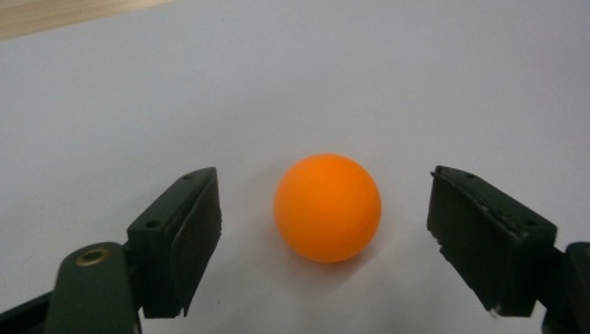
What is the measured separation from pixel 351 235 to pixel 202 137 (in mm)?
91

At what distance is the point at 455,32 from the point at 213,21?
17.5 cm

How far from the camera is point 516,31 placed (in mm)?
229

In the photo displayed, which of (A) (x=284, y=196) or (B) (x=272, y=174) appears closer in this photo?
(A) (x=284, y=196)

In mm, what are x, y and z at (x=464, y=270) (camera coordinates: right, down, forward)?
(45, 28, 80)

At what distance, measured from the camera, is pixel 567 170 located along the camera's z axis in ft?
0.519

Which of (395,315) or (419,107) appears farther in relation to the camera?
(419,107)

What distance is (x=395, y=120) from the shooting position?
169mm

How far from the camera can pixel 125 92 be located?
16.4 cm

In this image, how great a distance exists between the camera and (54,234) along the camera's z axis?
0.394 ft

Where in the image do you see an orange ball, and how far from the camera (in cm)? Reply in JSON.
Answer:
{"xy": [327, 206], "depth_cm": 10.0}

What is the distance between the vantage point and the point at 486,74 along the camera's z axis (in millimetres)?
198

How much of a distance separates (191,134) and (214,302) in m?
0.082

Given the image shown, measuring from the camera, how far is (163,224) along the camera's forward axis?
0.210ft

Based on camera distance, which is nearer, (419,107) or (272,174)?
(272,174)

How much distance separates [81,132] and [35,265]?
0.064m

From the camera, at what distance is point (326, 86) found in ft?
0.586

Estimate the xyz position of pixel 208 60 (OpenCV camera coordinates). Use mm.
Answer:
(-53, -65, 183)
